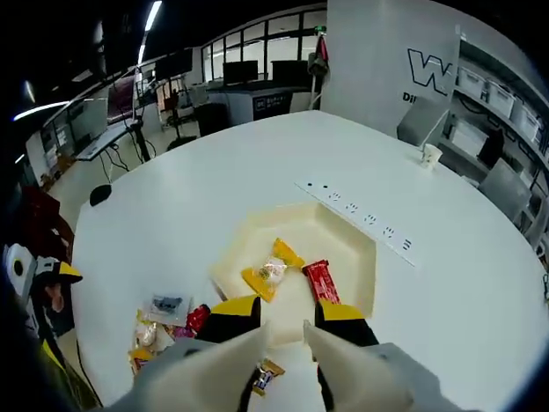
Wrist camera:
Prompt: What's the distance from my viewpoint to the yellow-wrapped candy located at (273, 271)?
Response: 0.214 m

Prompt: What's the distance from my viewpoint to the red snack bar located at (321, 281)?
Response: 0.204 m

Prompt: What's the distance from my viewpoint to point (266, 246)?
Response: 0.261 m

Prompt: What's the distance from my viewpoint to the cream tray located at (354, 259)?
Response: 0.240 m

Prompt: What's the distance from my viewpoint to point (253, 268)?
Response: 0.225 m

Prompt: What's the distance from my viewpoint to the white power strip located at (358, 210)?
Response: 0.321 m

